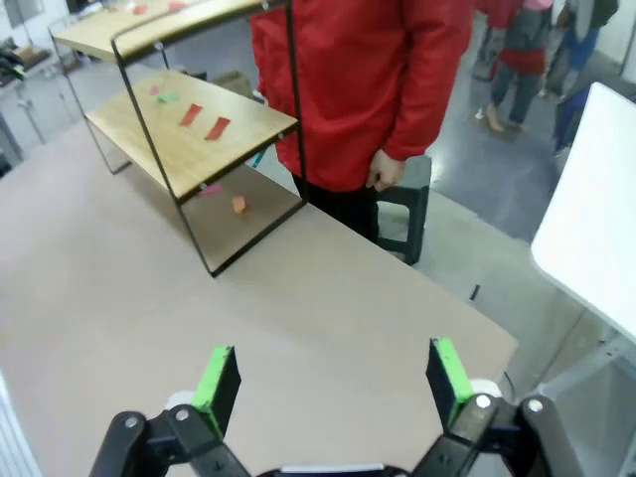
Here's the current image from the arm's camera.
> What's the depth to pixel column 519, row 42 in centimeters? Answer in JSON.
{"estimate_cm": 170.8}
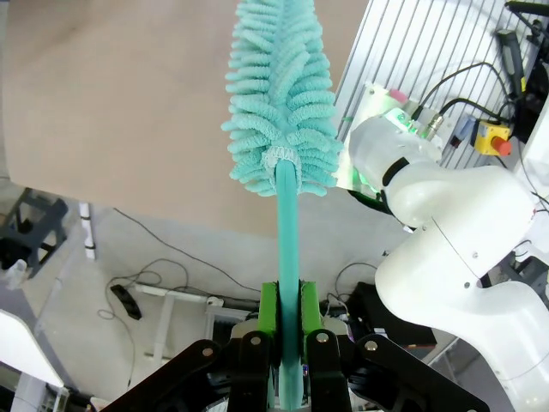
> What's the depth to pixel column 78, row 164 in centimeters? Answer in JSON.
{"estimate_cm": 48.1}
